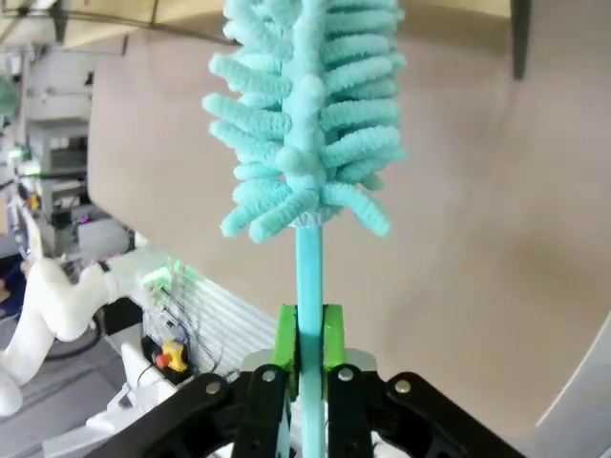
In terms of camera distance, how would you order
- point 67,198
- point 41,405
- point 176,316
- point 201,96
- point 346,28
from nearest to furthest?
point 346,28, point 201,96, point 176,316, point 67,198, point 41,405

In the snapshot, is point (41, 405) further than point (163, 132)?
Yes

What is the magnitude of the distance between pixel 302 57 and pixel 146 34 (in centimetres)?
72.2

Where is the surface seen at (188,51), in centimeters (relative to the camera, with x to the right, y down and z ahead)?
(-21.3, -33.9, 54.0)

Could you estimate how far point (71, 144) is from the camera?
206.8 cm

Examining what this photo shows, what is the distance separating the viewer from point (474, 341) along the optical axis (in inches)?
14.79

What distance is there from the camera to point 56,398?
3.115 metres

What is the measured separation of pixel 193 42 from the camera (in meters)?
0.530

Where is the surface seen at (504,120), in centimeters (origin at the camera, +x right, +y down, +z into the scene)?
(21.0, -12.2, 30.6)

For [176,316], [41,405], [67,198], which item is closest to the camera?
[176,316]

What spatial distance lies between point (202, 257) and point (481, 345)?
0.496 meters

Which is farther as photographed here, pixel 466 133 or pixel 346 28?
pixel 466 133

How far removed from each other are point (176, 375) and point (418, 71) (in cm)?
104.4

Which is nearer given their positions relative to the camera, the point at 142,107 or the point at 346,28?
the point at 346,28

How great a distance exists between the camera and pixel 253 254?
0.552m

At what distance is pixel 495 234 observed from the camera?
1.113 feet

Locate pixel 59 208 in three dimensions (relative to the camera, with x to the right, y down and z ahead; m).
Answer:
(-1.627, -0.187, 1.867)

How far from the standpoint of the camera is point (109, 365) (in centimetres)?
394.3

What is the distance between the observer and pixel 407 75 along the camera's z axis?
35.3 cm

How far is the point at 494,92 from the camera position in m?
0.304

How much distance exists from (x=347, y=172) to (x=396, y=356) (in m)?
0.396

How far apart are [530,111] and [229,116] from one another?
327mm

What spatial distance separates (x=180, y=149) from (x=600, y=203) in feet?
2.139
